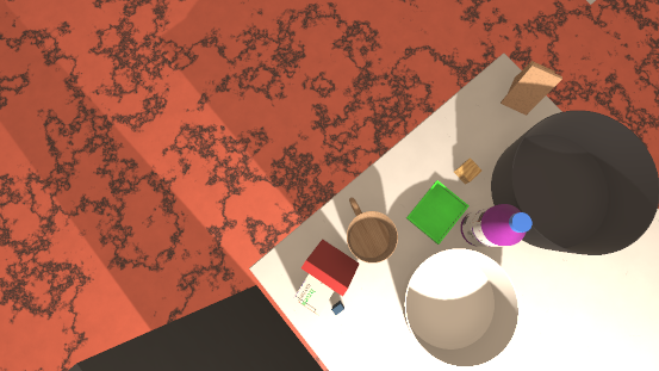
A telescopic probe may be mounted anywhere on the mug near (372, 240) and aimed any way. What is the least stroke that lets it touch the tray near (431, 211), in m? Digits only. 0.042
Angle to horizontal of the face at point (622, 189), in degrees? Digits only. 86
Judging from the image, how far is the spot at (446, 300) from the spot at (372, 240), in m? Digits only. 0.182
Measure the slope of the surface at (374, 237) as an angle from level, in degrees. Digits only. 0
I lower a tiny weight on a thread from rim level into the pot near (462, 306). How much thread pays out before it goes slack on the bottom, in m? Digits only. 0.096
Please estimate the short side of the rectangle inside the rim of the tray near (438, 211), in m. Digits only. 0.073
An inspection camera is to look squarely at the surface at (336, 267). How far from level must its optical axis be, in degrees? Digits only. 25
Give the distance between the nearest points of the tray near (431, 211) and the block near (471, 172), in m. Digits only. 0.033
